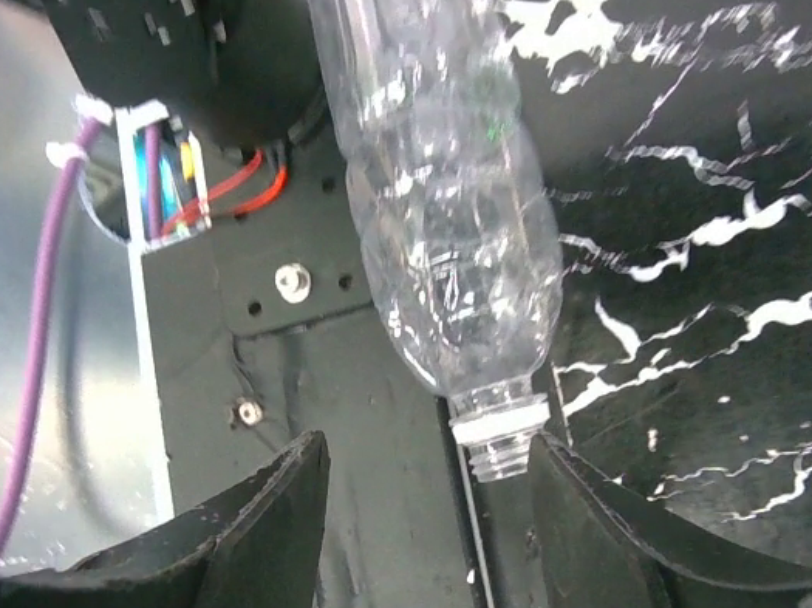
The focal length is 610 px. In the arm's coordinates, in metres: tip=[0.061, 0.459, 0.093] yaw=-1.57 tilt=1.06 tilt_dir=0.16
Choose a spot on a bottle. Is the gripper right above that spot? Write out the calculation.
Bottle: pixel (452, 215)
Spot straight below the gripper: (465, 448)
Error right in the image ~ 0.003 m
Error up in the image ~ 0.068 m
Image right, in the arm's axes = (cos(yaw), sin(yaw)) = (cos(-1.57), sin(-1.57)) = (0.001, -1.000)
Image up, in the arm's axes = (-sin(yaw), cos(yaw)) = (1.000, 0.001)
Move = error right * image right + error up * image up = 0.003 * (0.001, -1.000) + 0.068 * (1.000, 0.001) = (0.068, -0.003) m
Target = tip + move = (0.061, 0.459) + (0.068, -0.003) = (0.129, 0.456) m
Distance to move = sqrt(0.068**2 + (-0.003)**2) = 0.068 m
Lined up (within 0.02 m)? 0.068 >= 0.02, so no
